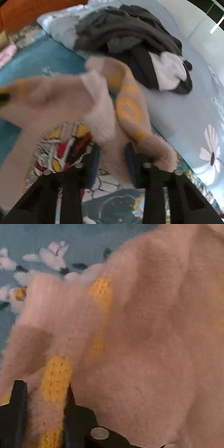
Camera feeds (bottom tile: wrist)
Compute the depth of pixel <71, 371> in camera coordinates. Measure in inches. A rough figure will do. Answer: Around 4 inches.
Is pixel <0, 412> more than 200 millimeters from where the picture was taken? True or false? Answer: false
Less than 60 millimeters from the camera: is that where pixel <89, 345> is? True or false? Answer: false
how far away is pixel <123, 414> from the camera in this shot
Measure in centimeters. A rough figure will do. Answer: The depth is 12 centimeters.
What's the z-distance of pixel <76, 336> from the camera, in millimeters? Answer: About 116 millimeters.
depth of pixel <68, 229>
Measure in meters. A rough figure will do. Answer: 0.25 meters.
